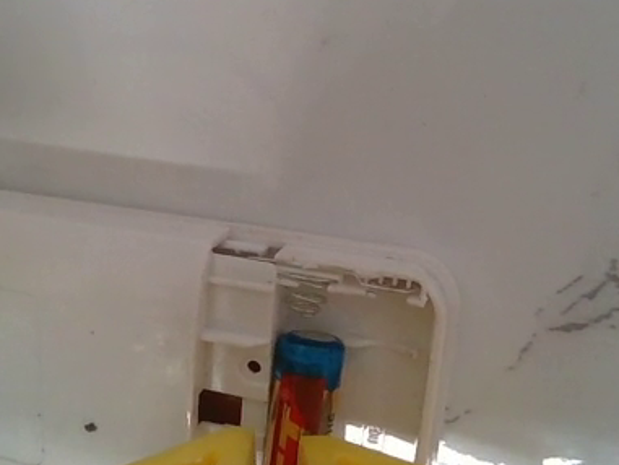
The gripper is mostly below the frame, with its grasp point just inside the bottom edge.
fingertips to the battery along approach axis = 0.009 meters
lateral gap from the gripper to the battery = right by 0.004 meters
